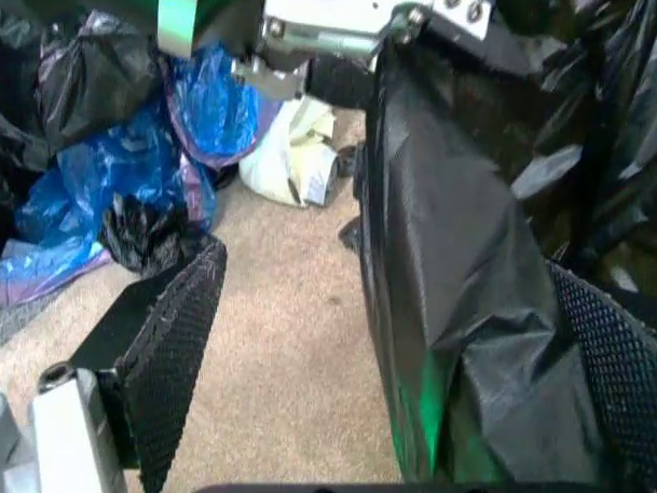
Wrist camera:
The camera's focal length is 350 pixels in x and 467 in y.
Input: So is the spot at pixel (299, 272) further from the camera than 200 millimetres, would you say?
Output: Yes.
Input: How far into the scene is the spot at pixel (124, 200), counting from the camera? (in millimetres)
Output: Approximately 522 millimetres.
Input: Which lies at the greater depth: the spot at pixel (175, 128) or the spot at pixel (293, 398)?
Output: The spot at pixel (175, 128).
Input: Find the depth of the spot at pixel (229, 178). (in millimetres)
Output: Approximately 600 millimetres.
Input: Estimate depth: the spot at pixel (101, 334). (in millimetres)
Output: Approximately 76 millimetres.
